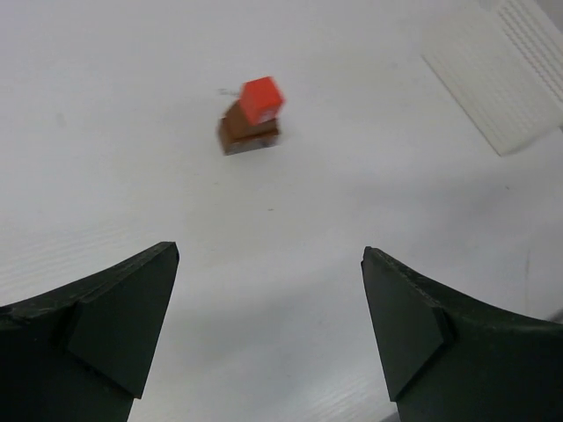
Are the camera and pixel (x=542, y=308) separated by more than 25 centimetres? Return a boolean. True
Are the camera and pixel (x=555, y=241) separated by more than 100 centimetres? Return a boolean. False
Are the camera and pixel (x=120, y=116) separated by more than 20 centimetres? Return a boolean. True
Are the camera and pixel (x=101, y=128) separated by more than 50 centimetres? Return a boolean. False
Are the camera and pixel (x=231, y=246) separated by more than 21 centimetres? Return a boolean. True
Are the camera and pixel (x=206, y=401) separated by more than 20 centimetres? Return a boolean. True
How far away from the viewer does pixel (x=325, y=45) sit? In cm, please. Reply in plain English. About 47.3 centimetres from the camera.
